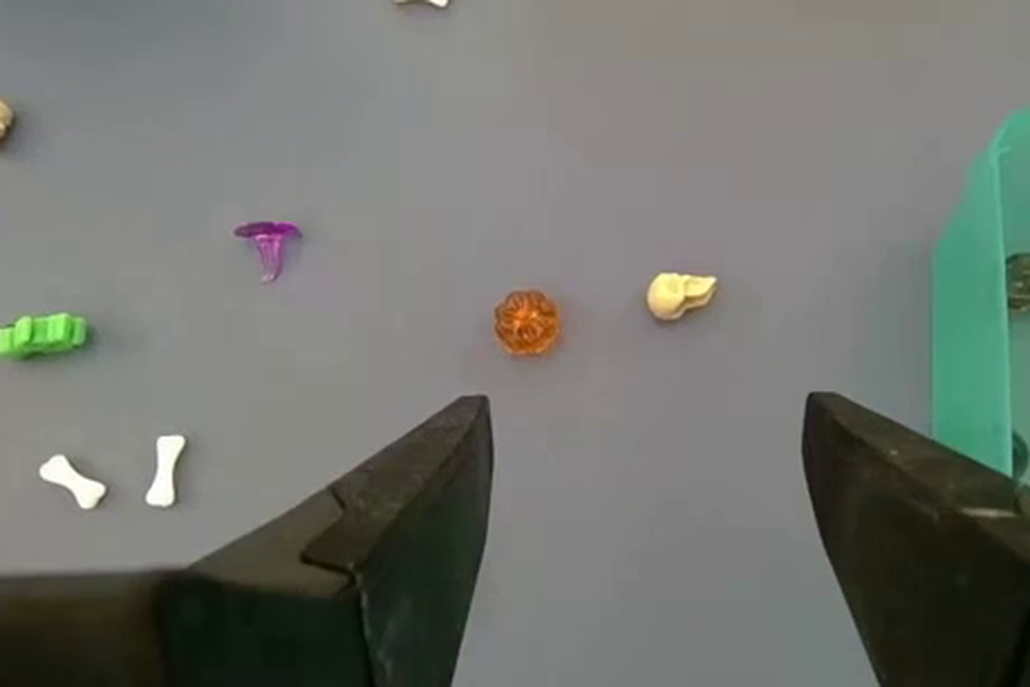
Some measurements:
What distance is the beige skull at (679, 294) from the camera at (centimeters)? 25.3 centimeters
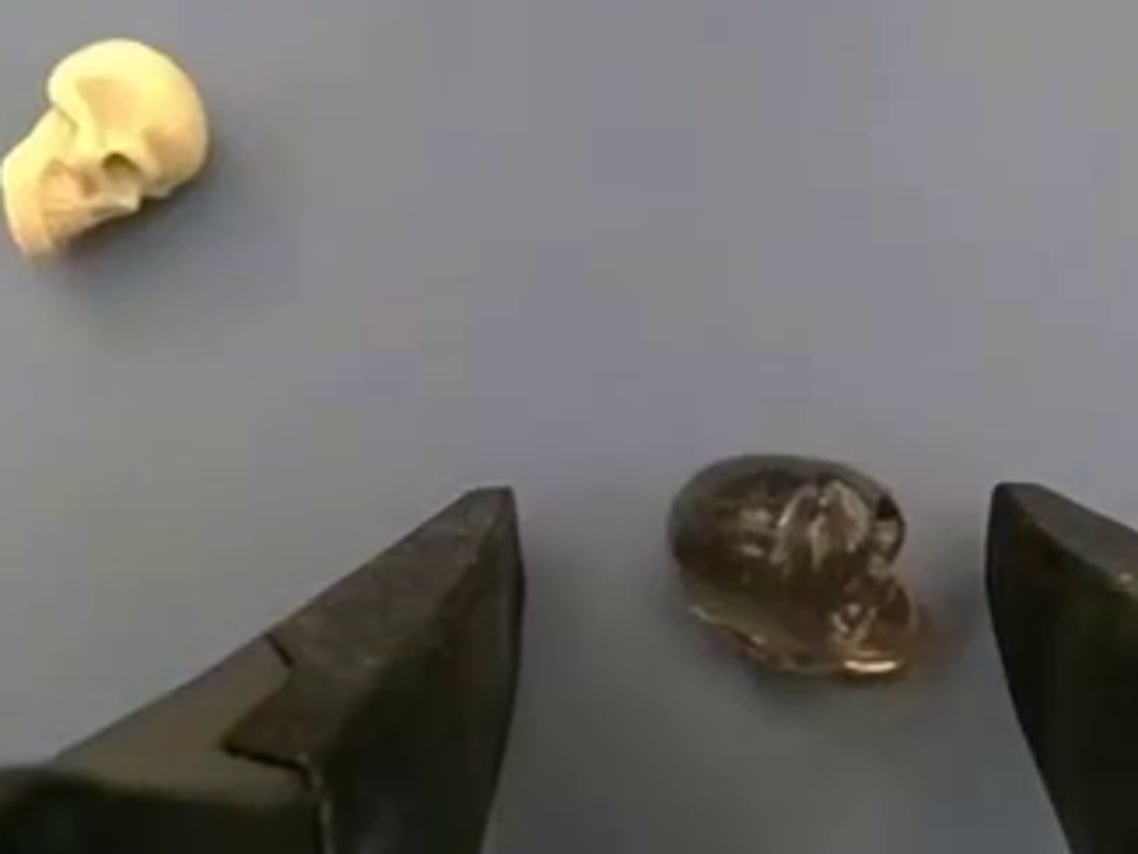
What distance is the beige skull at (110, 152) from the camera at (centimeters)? 11.5 centimeters
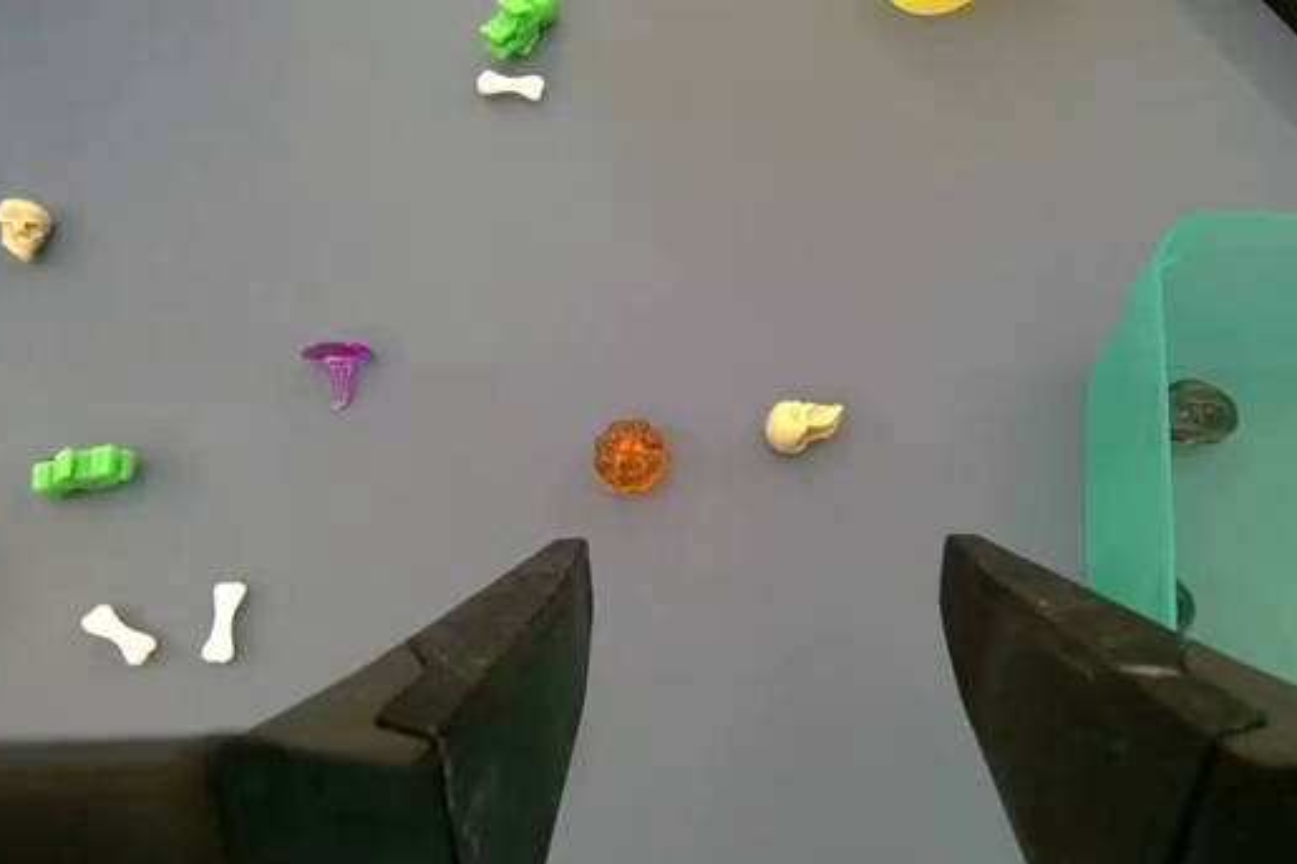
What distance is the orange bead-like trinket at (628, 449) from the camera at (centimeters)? 25.8 centimeters
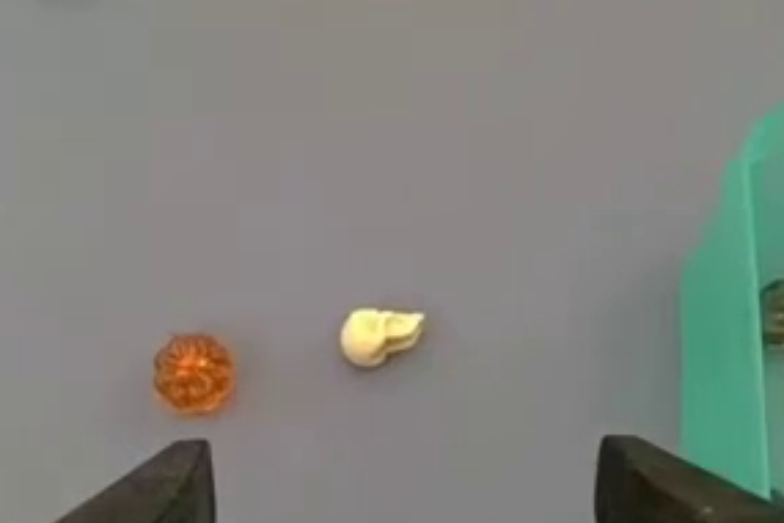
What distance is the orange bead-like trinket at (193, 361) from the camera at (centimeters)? 25.8 centimeters
